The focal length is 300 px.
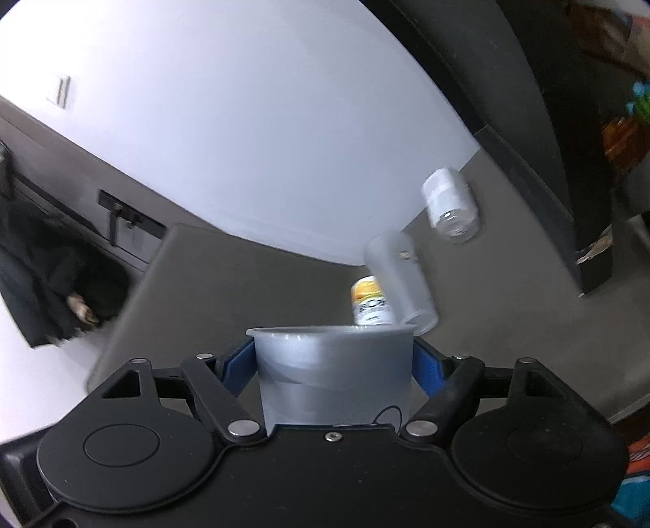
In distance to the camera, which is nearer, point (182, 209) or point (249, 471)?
point (249, 471)

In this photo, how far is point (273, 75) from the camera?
36.2 centimetres

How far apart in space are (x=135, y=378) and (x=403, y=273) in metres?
0.334

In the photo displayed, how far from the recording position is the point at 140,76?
0.356 meters

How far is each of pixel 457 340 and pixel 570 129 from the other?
0.272 metres

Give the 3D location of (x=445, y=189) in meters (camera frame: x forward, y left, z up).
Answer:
(0.364, -0.145, 0.109)

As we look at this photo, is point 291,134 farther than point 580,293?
Yes

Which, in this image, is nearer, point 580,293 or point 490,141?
point 580,293

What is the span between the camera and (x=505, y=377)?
84mm

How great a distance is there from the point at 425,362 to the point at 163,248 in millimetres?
467

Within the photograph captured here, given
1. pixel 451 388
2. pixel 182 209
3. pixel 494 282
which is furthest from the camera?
pixel 182 209

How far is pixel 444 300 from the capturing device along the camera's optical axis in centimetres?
37.0

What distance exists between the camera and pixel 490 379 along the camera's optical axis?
0.085 m

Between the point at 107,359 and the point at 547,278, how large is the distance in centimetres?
52.8

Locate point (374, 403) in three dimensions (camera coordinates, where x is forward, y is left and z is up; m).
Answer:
(0.108, -0.016, -0.050)

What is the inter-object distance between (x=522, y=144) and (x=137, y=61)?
578mm

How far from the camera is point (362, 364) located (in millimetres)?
107

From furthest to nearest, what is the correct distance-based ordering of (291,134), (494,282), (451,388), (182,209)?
1. (182,209)
2. (291,134)
3. (494,282)
4. (451,388)

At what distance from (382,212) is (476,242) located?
0.194 meters

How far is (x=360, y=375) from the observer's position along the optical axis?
0.107 m

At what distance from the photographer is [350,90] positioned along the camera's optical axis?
37.6 centimetres

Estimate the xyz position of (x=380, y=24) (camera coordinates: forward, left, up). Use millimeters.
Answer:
(306, -64, 342)

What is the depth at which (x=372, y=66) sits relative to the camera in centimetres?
34.8
